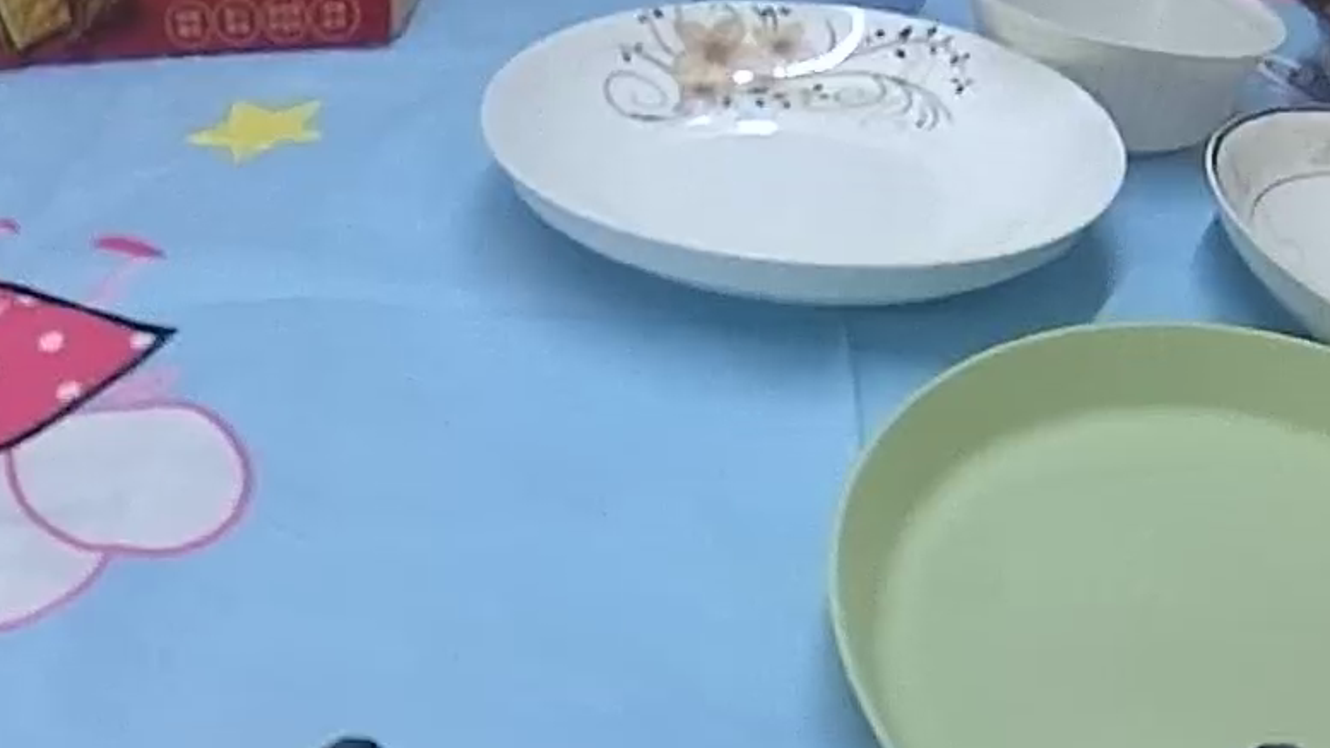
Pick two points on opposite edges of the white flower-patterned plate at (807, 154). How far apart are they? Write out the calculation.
Real size ~ 17.1 cm
Edges: (485, 140), (1125, 166)
Size in the image = sqrt((1125 - 485)**2 + (166 - 140)**2) = 641 px
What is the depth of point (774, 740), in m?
0.208
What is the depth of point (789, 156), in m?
0.381
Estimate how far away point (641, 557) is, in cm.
23.9
